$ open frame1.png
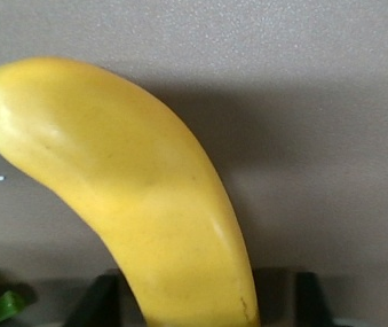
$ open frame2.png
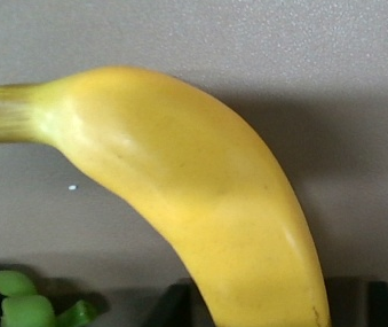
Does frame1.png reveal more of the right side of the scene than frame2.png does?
Yes.
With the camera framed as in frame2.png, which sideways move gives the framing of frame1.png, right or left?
Right.
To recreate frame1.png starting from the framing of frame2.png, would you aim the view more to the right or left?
Right.
